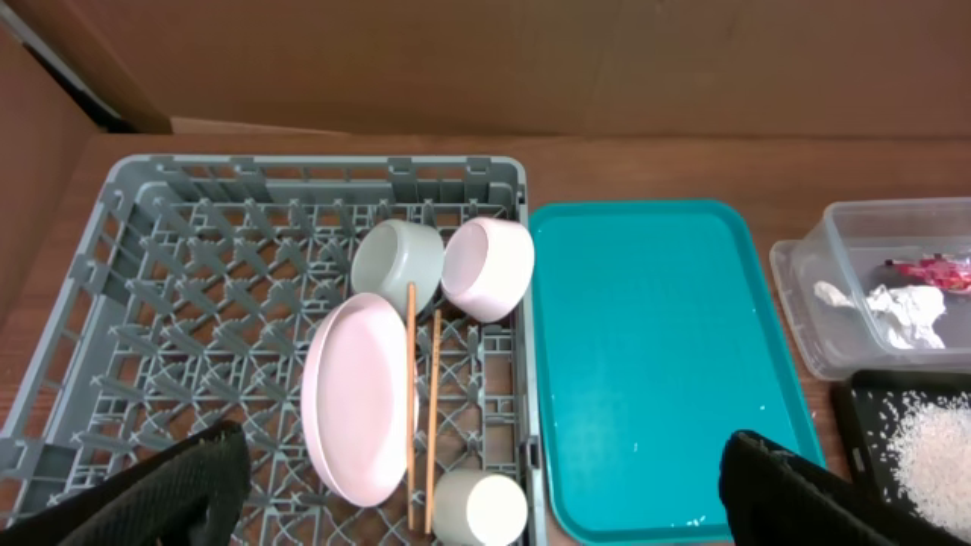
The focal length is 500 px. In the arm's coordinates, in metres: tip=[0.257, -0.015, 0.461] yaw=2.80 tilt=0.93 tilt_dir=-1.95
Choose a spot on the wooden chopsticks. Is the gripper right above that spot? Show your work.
Wooden chopsticks: pixel (433, 402)
Where the gripper would land: (462, 509)
Error right in the image ≈ -0.033 m
Error up in the image ≈ 0.105 m
Image right, in the arm's axes = (cos(yaw), sin(yaw)) = (cos(2.80), sin(2.80)) = (-0.942, 0.335)
Image up, in the arm's axes = (-sin(yaw), cos(yaw)) = (-0.335, -0.942)
Move = error right × image right + error up × image up = -0.033 × (-0.942, 0.335) + 0.105 × (-0.335, -0.942) = (-0.004, -0.110) m
New position = tip + move = (0.257, -0.015) + (-0.004, -0.110) = (0.253, -0.125) m
Length of the move = √((-0.004)² + (-0.110)²) = 0.110 m
Lined up (within 0.02 m)? 0.110 ≥ 0.02, so no
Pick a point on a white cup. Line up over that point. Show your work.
White cup: pixel (481, 510)
Where the gripper would land: (462, 509)
Error right in the image ≈ 0.016 m
Error up in the image ≈ -0.001 m
Image right, in the arm's axes = (cos(yaw), sin(yaw)) = (cos(2.80), sin(2.80)) = (-0.942, 0.335)
Image up, in the arm's axes = (-sin(yaw), cos(yaw)) = (-0.335, -0.942)
Move = error right × image right + error up × image up = 0.016 × (-0.942, 0.335) + (-0.001) × (-0.335, -0.942) = (-0.015, 0.006) m
New position = tip + move = (0.257, -0.015) + (-0.015, 0.006) = (0.242, -0.009) m
Length of the move = √((-0.015)² + 0.006²) = 0.016 m
Lined up before the move (within 0.02 m)? 0.016 < 0.02, so yes
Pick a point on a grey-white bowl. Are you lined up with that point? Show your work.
Grey-white bowl: pixel (399, 258)
Where the gripper would land: (462, 509)
Error right in the image ≈ -0.071 m
Error up in the image ≈ 0.229 m
Image right, in the arm's axes = (cos(yaw), sin(yaw)) = (cos(2.80), sin(2.80)) = (-0.942, 0.335)
Image up, in the arm's axes = (-sin(yaw), cos(yaw)) = (-0.335, -0.942)
Move = error right × image right + error up × image up = -0.071 × (-0.942, 0.335) + 0.229 × (-0.335, -0.942) = (-0.010, -0.240) m
New position = tip + move = (0.257, -0.015) + (-0.010, -0.240) = (0.247, -0.255) m
Length of the move = √((-0.010)² + (-0.240)²) = 0.240 m
Lined up (within 0.02 m)? 0.240 ≥ 0.02, so no
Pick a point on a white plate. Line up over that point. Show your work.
White plate: pixel (361, 398)
Where the gripper would land: (462, 509)
Error right in the image ≈ -0.094 m
Error up in the image ≈ 0.092 m
Image right, in the arm's axes = (cos(yaw), sin(yaw)) = (cos(2.80), sin(2.80)) = (-0.942, 0.335)
Image up, in the arm's axes = (-sin(yaw), cos(yaw)) = (-0.335, -0.942)
Move = error right × image right + error up × image up = -0.094 × (-0.942, 0.335) + 0.092 × (-0.335, -0.942) = (0.058, -0.118) m
New position = tip + move = (0.257, -0.015) + (0.058, -0.118) = (0.315, -0.133) m
Length of the move = √(0.058² + (-0.118)²) = 0.131 m
Lined up before the move (within 0.02 m)? 0.131 ≥ 0.02, so no
